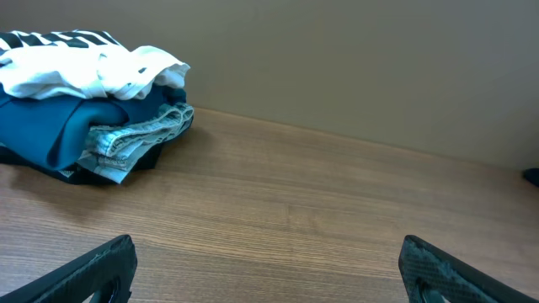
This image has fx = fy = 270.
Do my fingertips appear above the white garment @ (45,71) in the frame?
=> no
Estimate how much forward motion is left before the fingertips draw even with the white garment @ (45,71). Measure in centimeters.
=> 21.5
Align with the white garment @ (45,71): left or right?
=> left
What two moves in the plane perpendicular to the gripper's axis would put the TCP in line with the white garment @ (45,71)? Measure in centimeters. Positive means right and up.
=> (-23.1, 2.4)
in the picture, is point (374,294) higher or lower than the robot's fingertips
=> lower
